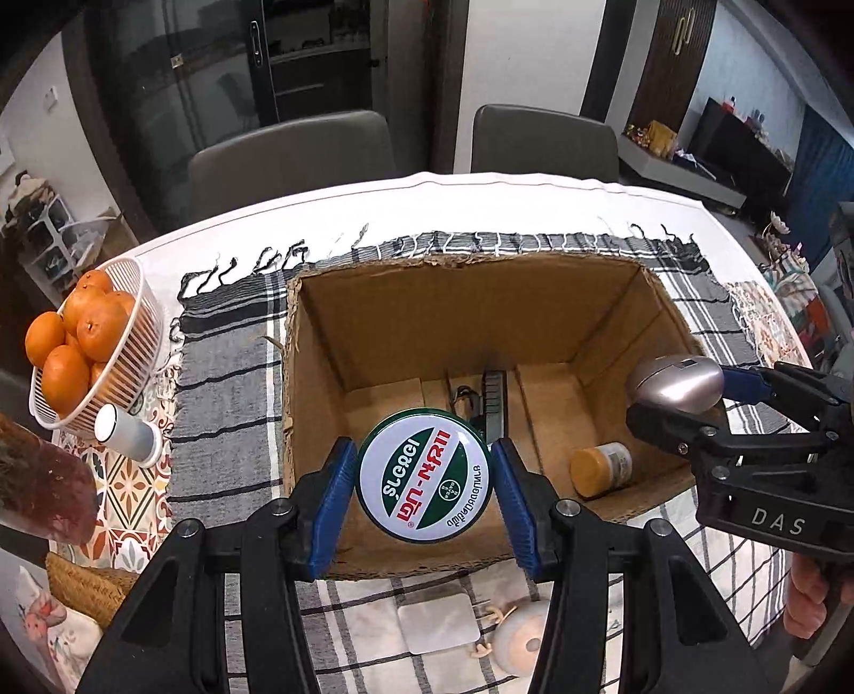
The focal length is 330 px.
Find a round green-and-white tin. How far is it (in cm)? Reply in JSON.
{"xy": [424, 475], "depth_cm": 10.4}
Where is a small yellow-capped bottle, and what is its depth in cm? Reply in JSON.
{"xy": [600, 470], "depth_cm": 21.7}
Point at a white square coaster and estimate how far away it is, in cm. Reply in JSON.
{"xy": [437, 622], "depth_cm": 18.1}
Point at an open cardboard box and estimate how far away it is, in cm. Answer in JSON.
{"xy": [469, 315], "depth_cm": 21.3}
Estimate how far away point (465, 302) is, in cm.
20.0
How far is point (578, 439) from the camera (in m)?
0.27
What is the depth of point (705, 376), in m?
0.12
